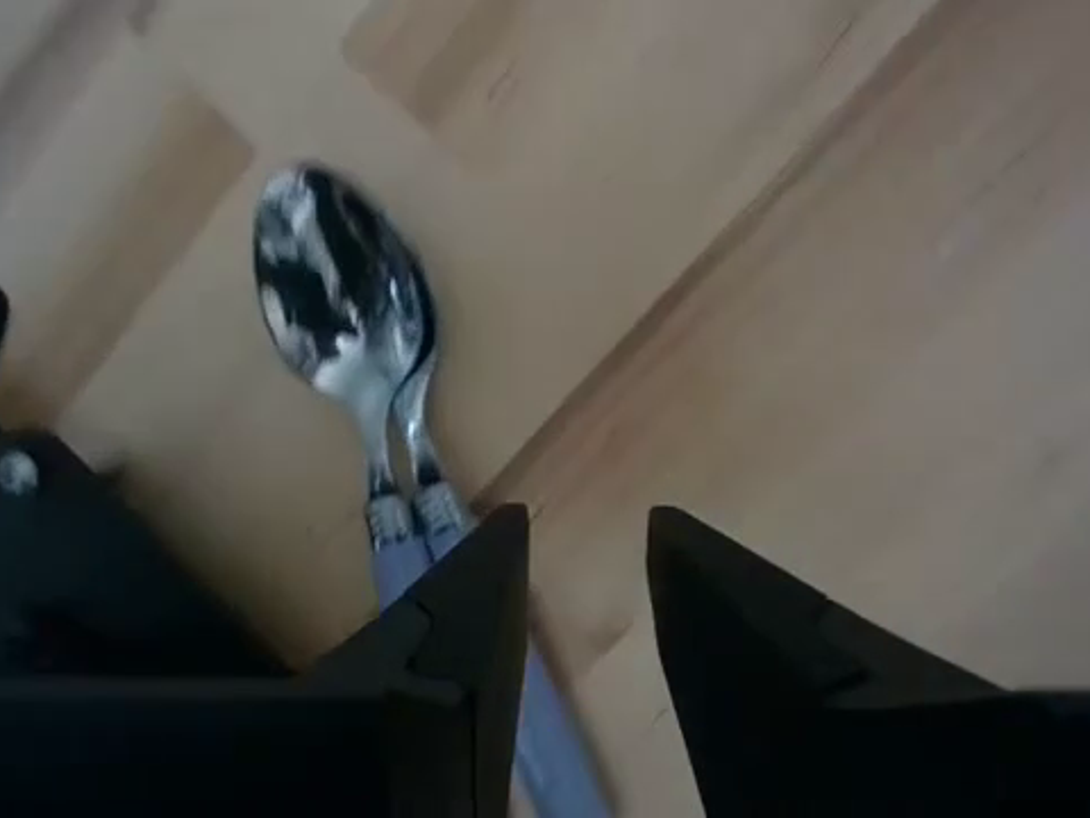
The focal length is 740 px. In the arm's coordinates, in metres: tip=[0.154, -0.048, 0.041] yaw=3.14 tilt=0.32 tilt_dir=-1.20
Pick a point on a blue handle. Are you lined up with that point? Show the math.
Blue handle: at (552, 762)
Going straight down, the gripper lands at: (606, 487)
Offset right in the picture: about -0.012 m
Offset up in the picture: about -0.064 m
Picture right, in the arm's axes = (cos(yaw), sin(yaw)) = (cos(3.14), sin(3.14)) = (-1.000, 0.002)
Picture up, in the arm's axes = (-sin(yaw), cos(yaw)) = (-0.002, -1.000)
Move = offset right * picture right + offset up * picture up = -0.012 * (-1.000, 0.002) + (-0.064) * (-0.002, -1.000) = (0.012, 0.064) m
New position = tip + move = (0.154, -0.048) + (0.012, 0.064) = (0.166, 0.016) m
Length of the move = sqrt(0.012^2 + 0.064^2) = 0.065 m
Lined up (within 0.02 m)? 0.065 >= 0.02, so no
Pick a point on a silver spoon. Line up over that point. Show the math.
Silver spoon: at (330, 253)
Going straight down, the gripper lands at: (606, 487)
Offset right in the picture: about -0.056 m
Offset up in the picture: about 0.051 m
Picture right, in the arm's axes = (cos(yaw), sin(yaw)) = (cos(3.14), sin(3.14)) = (-1.000, 0.002)
Picture up, in the arm's axes = (-sin(yaw), cos(yaw)) = (-0.002, -1.000)
Move = offset right * picture right + offset up * picture up = -0.056 * (-1.000, 0.002) + 0.051 * (-0.002, -1.000) = (0.056, -0.051) m
New position = tip + move = (0.154, -0.048) + (0.056, -0.051) = (0.210, -0.099) m
Length of the move = sqrt(0.056^2 + (-0.051)^2) = 0.076 m
Lined up to begin with (within 0.02 m)? 0.076 >= 0.02, so no
